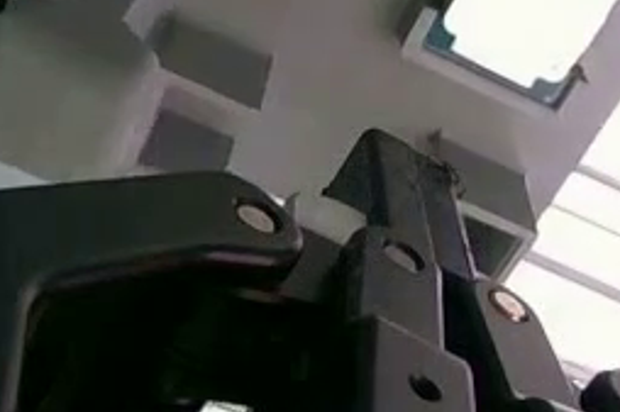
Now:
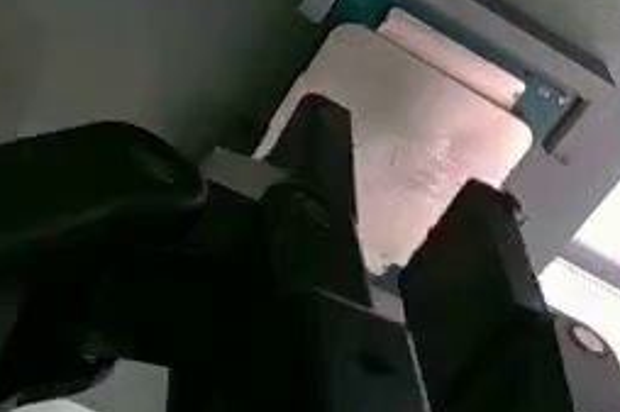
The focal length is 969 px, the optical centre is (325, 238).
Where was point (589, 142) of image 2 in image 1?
out of view
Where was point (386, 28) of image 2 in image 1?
out of view
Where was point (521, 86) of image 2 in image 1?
out of view
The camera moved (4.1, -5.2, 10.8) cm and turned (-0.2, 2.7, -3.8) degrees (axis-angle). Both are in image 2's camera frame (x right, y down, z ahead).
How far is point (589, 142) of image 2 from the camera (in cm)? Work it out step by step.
Same point in image 1: out of view, so can't triangulate
Depth by eye ≈ 18.9 cm
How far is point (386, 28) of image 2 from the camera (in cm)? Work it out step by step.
Same point in image 1: out of view, so can't triangulate
Depth by eye ≈ 16.8 cm
